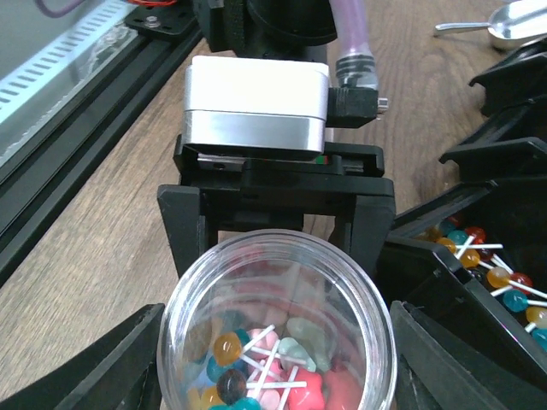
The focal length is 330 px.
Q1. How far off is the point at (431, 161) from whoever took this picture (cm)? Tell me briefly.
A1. Roughly 31.0 centimeters from the viewpoint.

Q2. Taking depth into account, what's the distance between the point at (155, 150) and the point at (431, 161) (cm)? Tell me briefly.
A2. Roughly 24.9 centimeters in a straight line.

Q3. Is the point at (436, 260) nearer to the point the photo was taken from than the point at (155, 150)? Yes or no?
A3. yes

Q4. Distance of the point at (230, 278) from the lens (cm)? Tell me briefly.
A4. That's 10.4 centimeters.

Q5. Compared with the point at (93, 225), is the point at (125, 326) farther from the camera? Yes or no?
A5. no

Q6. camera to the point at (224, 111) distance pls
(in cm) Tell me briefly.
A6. Maybe 9.3 centimeters.

